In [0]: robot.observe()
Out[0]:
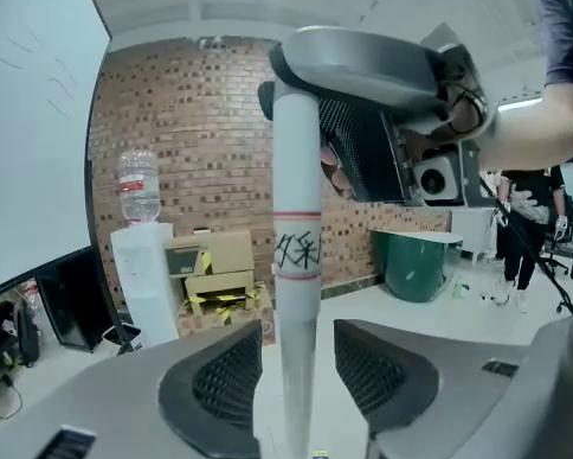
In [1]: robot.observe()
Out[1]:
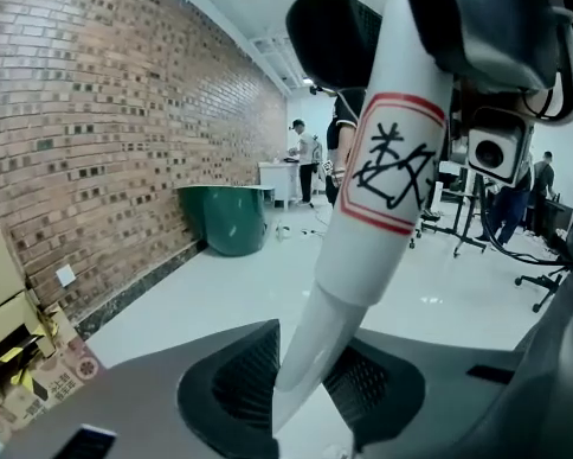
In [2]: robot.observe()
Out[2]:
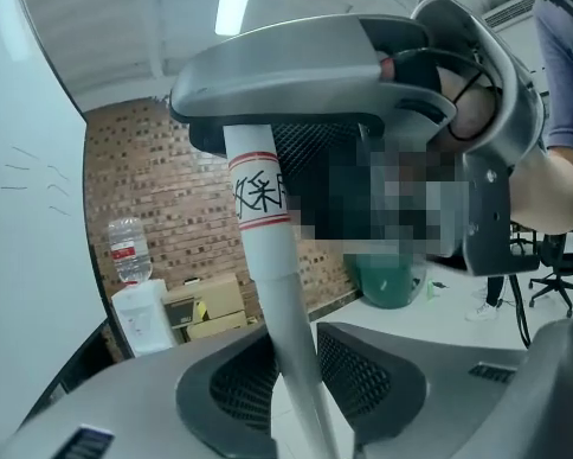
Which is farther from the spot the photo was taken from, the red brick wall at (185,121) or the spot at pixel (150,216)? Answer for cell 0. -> The red brick wall at (185,121)
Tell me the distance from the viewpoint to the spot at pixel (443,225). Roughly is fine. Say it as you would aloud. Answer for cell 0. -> Two thousand sixty millimetres
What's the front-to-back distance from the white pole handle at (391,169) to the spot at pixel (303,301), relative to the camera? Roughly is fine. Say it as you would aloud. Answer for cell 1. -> Nine hundred seventy-nine millimetres
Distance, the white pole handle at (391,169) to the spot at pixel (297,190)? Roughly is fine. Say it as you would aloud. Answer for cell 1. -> Three thousand seven hundred three millimetres
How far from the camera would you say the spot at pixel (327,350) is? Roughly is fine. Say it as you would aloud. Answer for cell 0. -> Nine hundred ninety-five millimetres
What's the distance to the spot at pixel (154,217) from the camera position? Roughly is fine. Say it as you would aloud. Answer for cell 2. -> One thousand two hundred forty-three millimetres
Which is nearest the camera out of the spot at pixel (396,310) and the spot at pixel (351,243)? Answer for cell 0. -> The spot at pixel (396,310)
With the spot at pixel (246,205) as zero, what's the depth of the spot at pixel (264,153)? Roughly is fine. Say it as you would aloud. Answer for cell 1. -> One thousand six hundred eighty-eight millimetres
